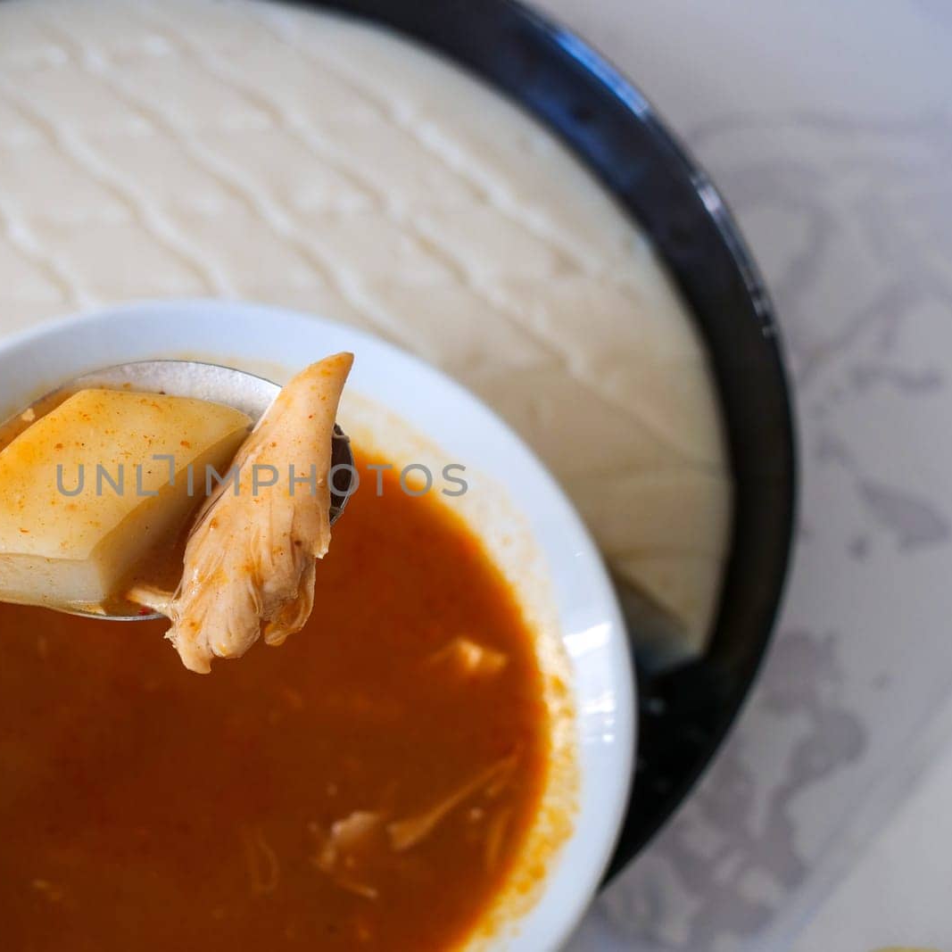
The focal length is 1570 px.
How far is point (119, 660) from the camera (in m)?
0.268
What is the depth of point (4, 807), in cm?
26.1
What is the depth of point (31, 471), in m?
0.232
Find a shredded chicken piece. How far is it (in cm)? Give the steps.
Position in the image: (259, 528)
Edges: (199, 671), (336, 354)
Size in pixels = √((336 - 199)² + (671 - 354)²) = 345 px
Physical size ≈ 5.0 cm
Depth = focal length · physical size / size in pixels = 1570 · 5.0 / 345 = 22.8 cm
